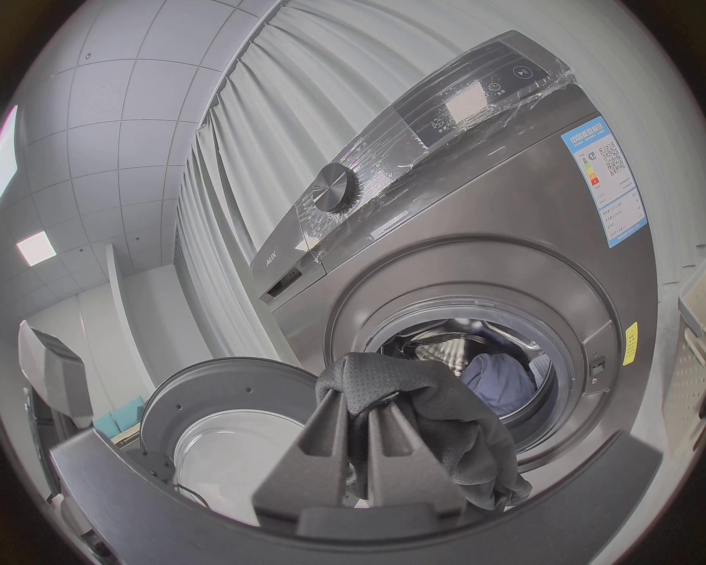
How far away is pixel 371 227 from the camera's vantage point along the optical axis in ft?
0.69

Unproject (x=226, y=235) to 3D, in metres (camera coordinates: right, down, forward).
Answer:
(-0.926, -0.344, 1.218)

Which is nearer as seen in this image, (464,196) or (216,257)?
(464,196)

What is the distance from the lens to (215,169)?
1.19 m

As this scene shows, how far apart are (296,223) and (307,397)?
282 mm

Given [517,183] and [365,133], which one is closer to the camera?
[517,183]

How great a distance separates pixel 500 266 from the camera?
15.9cm

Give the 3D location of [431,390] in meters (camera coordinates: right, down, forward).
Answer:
(0.033, 0.046, 0.071)

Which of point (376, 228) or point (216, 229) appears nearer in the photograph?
point (376, 228)

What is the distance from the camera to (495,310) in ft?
0.55

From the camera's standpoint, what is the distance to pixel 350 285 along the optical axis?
0.842ft

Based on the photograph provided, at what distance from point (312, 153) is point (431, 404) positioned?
41.49 inches

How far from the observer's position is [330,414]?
0.208 feet

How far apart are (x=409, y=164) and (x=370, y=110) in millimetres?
802

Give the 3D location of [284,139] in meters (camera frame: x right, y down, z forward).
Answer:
(-0.388, -0.800, 0.877)

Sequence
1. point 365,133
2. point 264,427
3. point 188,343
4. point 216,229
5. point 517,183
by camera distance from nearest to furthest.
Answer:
1. point 517,183
2. point 365,133
3. point 264,427
4. point 216,229
5. point 188,343

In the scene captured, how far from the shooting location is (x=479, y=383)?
0.35m

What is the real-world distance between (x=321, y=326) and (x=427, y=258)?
0.665 feet

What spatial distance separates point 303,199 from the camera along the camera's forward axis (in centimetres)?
25.8

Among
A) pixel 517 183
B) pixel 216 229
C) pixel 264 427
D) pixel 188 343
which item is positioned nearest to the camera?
pixel 517 183

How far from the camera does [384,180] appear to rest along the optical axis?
0.18 metres

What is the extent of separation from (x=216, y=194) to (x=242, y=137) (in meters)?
0.48

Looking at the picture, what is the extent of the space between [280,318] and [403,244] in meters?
0.29
